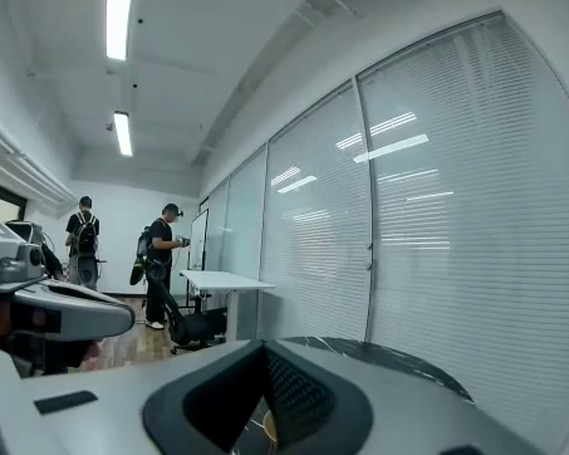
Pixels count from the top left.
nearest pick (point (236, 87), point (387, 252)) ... point (387, 252)
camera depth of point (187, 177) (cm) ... 439
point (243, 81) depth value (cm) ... 247
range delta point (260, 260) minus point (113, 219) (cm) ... -144
